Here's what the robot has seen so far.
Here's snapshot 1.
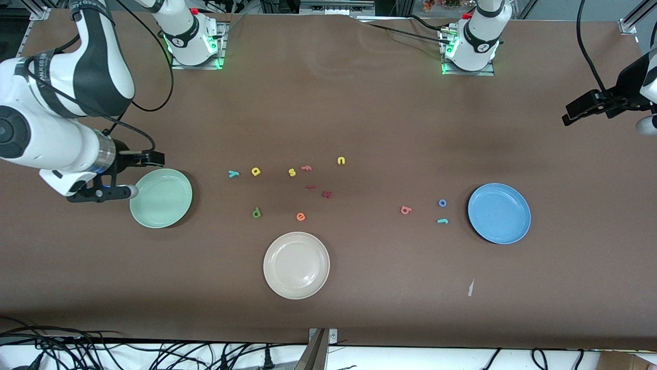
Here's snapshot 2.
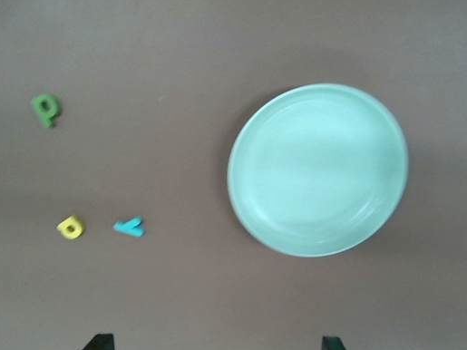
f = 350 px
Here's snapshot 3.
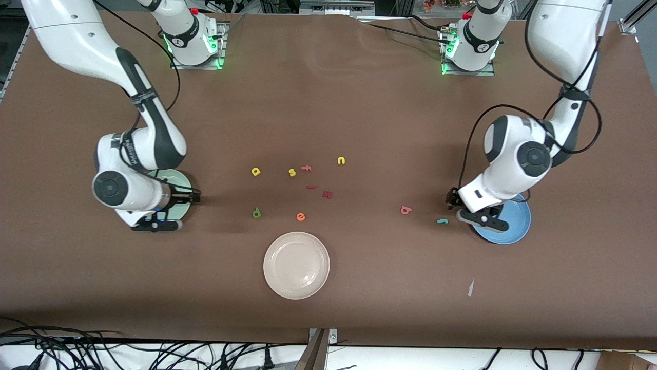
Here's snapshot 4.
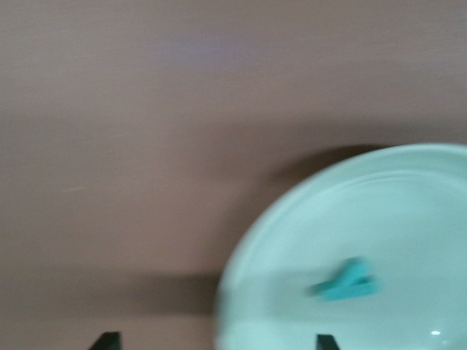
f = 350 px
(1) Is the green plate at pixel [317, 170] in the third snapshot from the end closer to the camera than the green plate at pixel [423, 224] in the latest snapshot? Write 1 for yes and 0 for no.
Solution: 0
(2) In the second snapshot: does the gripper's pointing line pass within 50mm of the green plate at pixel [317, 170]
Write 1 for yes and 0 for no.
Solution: 0
